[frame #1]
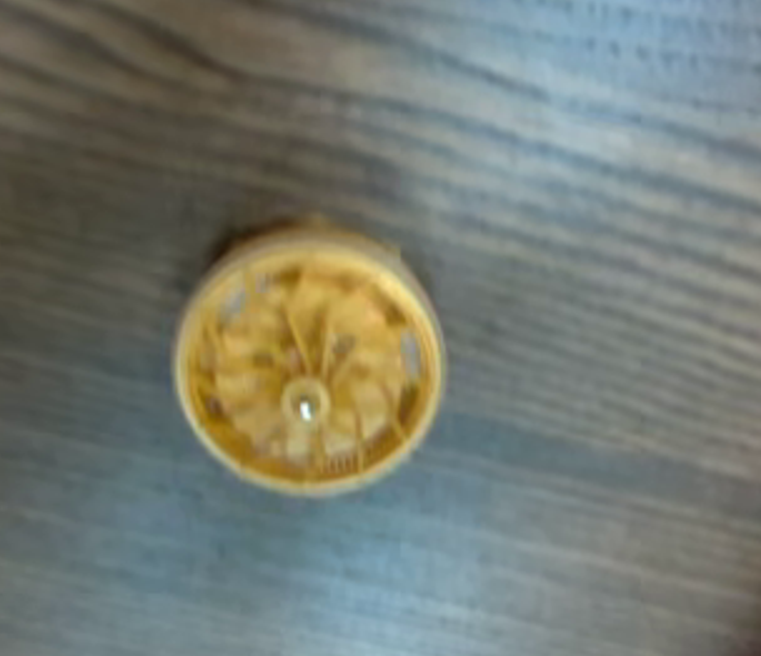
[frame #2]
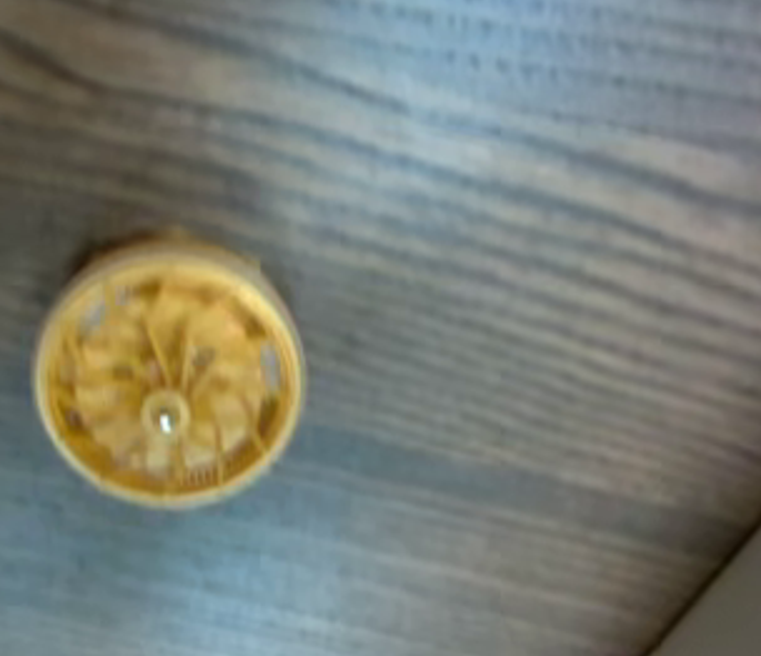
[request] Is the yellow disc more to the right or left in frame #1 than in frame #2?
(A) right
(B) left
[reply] (A) right
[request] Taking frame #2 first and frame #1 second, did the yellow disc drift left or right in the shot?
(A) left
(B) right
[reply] (B) right
